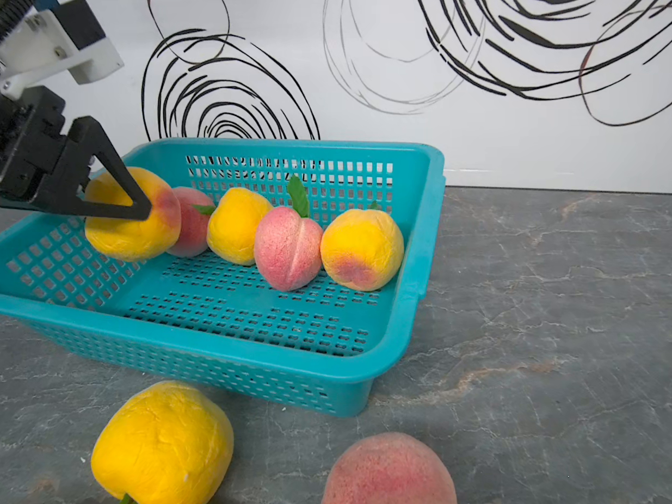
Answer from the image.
[request] Sweeping the yellow-orange toy peach @ <125, 240> closer to the pink peach @ <288, 235>: fingers go on which side of the yellow-orange toy peach @ <125, 240>, right or left, in the camera view?
[reply] left
[request] If a detector's box slid from the yellow-orange toy peach @ <125, 240> onto the pink peach @ <288, 235> by mistake, did it slide right or left?
[reply] right
